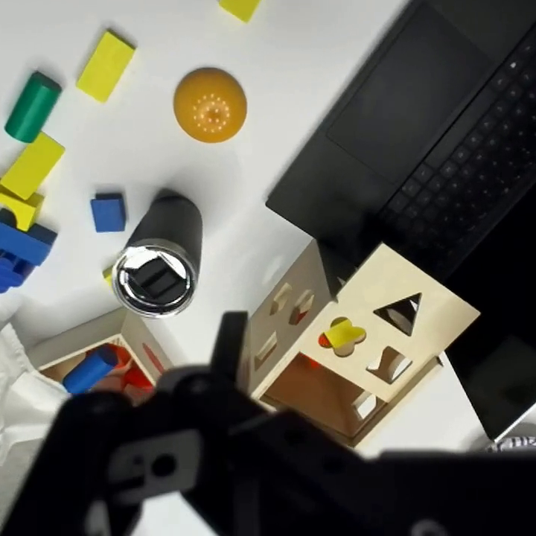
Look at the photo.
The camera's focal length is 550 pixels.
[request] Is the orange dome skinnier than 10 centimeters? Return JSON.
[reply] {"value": true}
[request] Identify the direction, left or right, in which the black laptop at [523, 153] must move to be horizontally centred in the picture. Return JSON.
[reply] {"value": "left"}
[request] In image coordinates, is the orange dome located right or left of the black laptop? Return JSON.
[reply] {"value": "left"}
